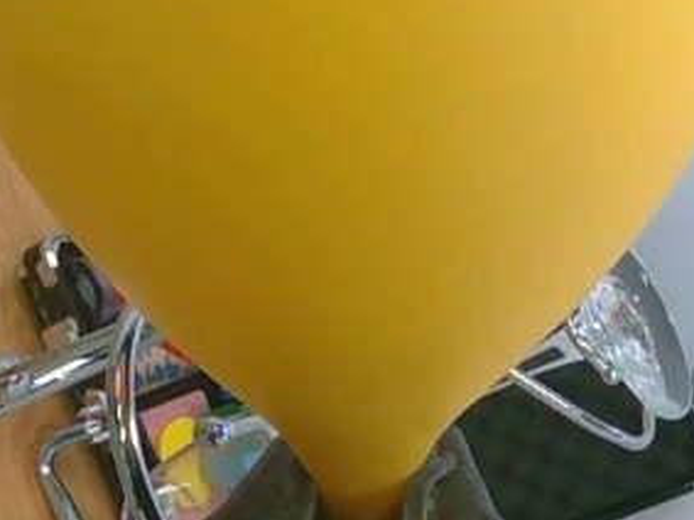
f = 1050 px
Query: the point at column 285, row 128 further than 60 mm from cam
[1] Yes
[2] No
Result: 1
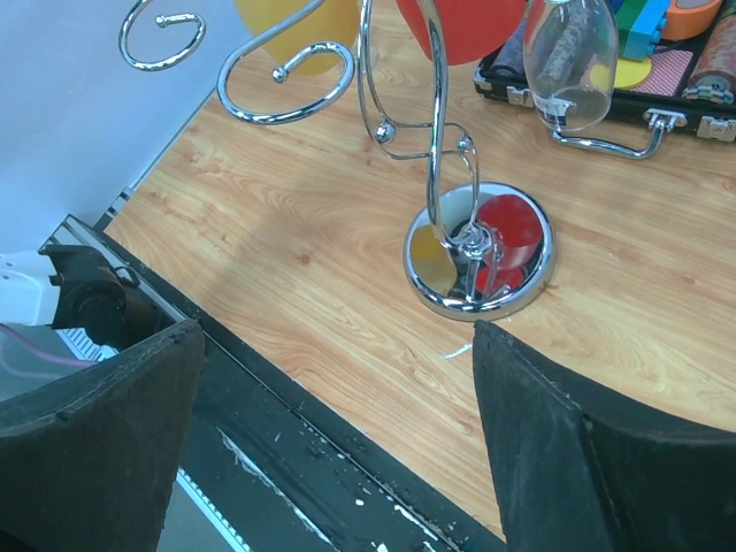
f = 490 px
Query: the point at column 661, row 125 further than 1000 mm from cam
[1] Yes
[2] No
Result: 2
